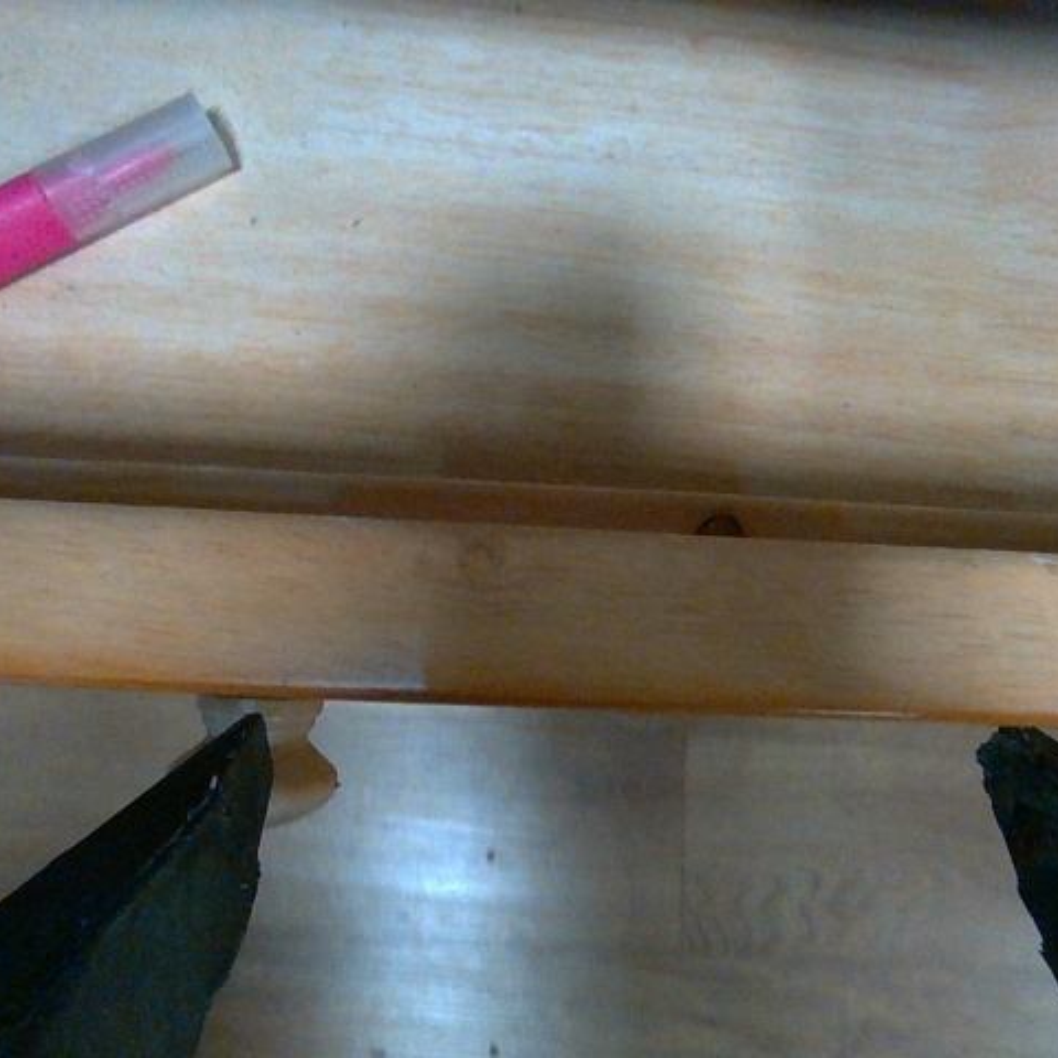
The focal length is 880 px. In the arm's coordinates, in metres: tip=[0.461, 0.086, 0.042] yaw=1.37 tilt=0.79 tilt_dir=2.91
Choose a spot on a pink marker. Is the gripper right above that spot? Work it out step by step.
Pink marker: pixel (23, 219)
Going straight down, the gripper lands at: (609, 735)
Offset right in the image ≈ -0.112 m
Offset up in the image ≈ 0.104 m
Image right, in the arm's axes = (cos(yaw), sin(yaw)) = (cos(1.37), sin(1.37)) = (0.199, 0.980)
Image up, in the arm's axes = (-sin(yaw), cos(yaw)) = (-0.980, 0.199)
Move = offset right · image right + offset up · image up = -0.112 · (0.199, 0.980) + 0.104 · (-0.980, 0.199) = (-0.124, -0.089) m
Target = tip + move = (0.461, 0.086) + (-0.124, -0.089) = (0.337, -0.003) m
Distance to move = √((-0.124)² + (-0.089)²) = 0.153 m
Lined up (within 0.02 m)? 0.153 ≥ 0.02, so no
